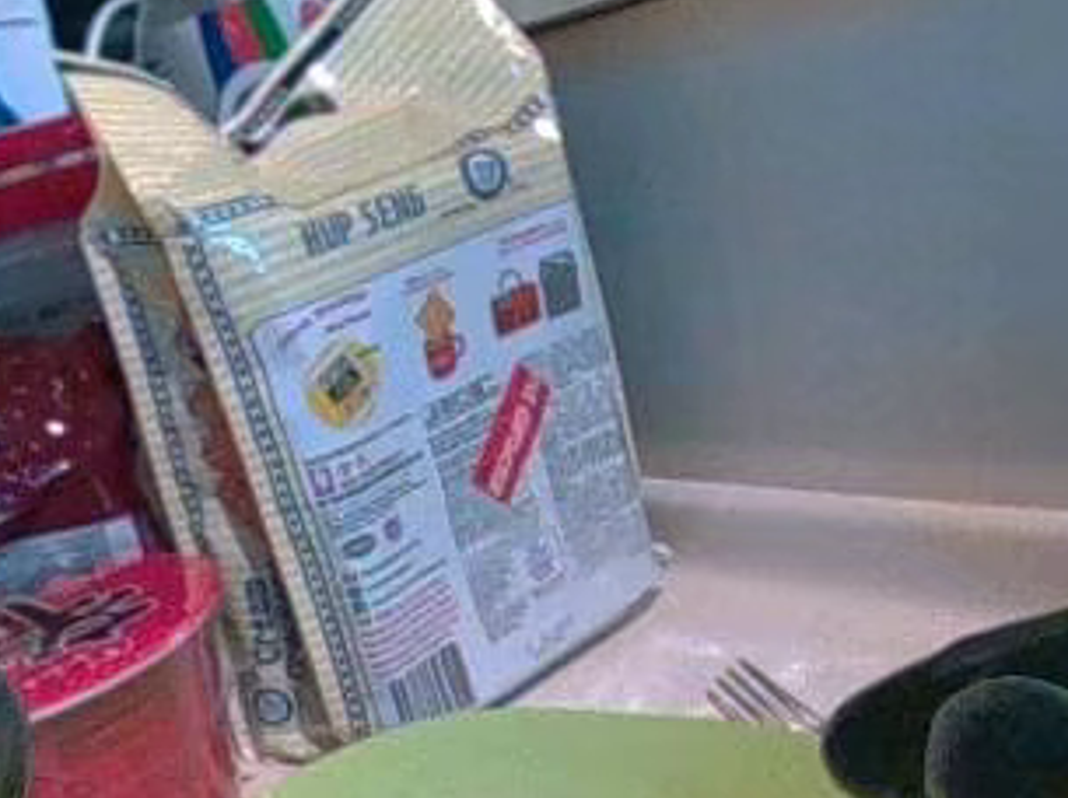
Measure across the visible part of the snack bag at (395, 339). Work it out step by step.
Real span ≈ 15.3 cm
Edges: (142, 417), (597, 278)
Apparent span = √((597 - 142)² + (417 - 278)²) = 476 px
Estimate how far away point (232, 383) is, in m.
0.41
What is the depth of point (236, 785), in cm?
41.3
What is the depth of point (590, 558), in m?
0.48
